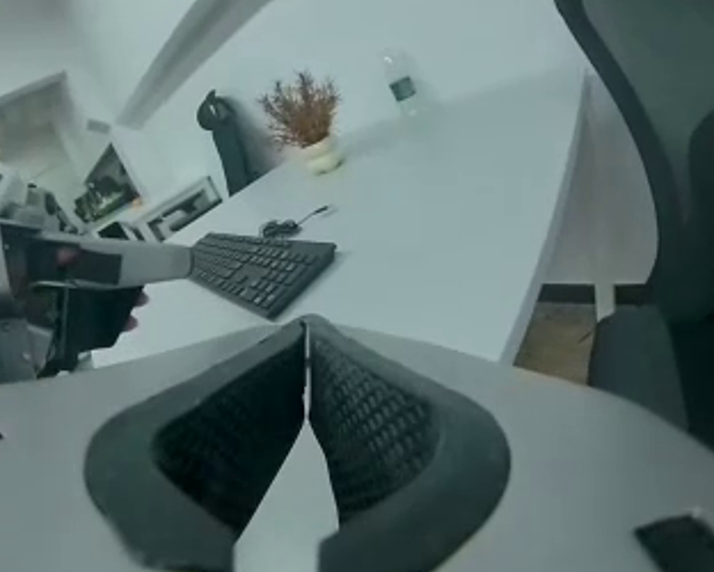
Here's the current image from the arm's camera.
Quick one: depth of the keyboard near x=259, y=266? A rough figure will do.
19 inches
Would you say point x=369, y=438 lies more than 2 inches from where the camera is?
yes
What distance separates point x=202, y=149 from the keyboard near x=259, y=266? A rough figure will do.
72 inches
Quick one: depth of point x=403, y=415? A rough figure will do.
3 inches
